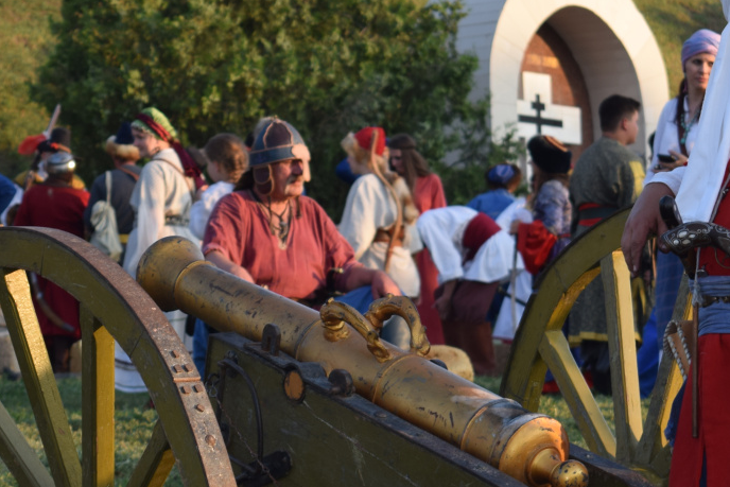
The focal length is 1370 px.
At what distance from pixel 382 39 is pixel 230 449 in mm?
14943

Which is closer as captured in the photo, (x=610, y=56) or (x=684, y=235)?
(x=684, y=235)

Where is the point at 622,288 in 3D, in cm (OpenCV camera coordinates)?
(64, 11, 337)

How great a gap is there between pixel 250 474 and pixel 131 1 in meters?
13.6

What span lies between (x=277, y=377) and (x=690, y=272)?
84 cm

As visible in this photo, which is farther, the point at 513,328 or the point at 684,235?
the point at 513,328

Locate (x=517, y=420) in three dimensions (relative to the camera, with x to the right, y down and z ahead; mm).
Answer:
(270, 315, 2417)

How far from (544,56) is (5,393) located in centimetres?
1375

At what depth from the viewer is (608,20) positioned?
20.4 meters

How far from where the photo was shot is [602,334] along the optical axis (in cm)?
823

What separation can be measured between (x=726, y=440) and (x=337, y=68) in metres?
14.3

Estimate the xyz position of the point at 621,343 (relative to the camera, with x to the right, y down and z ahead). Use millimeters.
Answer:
(634, 247, 3348)

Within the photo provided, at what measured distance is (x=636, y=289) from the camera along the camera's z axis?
7450 millimetres

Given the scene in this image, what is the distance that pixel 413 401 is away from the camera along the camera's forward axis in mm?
2520

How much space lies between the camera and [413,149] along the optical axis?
10348 millimetres

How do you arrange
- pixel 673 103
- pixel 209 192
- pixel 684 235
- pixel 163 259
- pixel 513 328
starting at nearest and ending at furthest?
pixel 684 235 → pixel 163 259 → pixel 673 103 → pixel 209 192 → pixel 513 328

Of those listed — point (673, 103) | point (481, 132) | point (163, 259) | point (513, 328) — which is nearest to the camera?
point (163, 259)

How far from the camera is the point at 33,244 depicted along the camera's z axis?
2.58 metres

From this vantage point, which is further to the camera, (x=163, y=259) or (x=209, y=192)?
(x=209, y=192)

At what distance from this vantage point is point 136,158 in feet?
33.2

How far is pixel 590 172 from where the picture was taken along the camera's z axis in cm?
731

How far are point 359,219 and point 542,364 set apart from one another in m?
4.46

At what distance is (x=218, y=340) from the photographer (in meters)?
2.90
